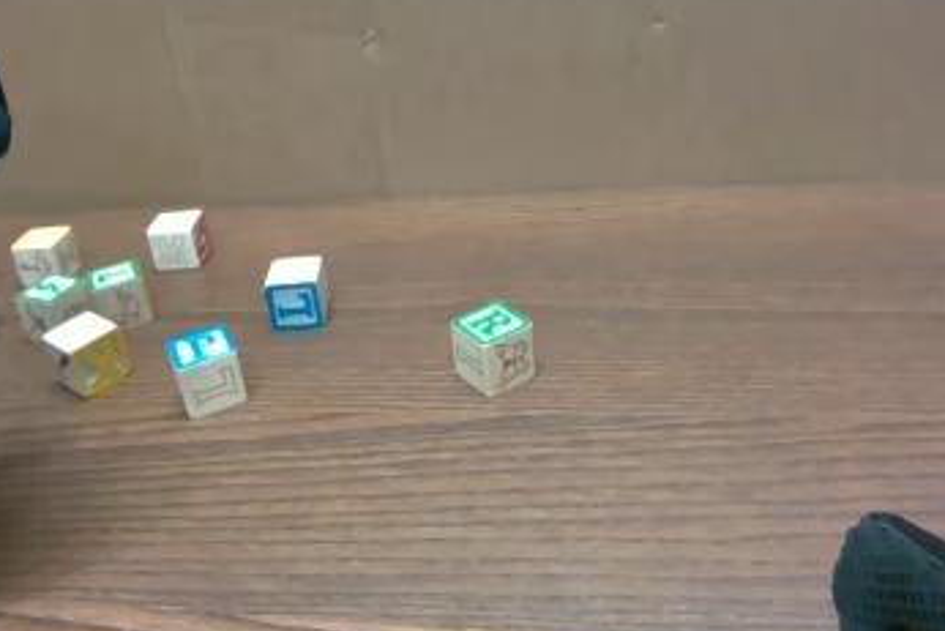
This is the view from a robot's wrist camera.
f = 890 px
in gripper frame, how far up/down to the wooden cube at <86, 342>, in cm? 17.0 down
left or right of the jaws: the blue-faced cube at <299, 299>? left
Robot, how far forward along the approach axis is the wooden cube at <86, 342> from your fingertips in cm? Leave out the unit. 31.8
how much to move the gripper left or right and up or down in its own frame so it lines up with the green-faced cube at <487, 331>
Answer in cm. 3.2 right, 14.5 down
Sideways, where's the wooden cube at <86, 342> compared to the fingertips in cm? 17.2 left
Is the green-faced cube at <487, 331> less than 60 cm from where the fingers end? Yes
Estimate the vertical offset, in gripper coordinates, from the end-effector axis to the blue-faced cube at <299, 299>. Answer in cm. 16.6 down
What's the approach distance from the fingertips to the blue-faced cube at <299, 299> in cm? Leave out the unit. 35.8
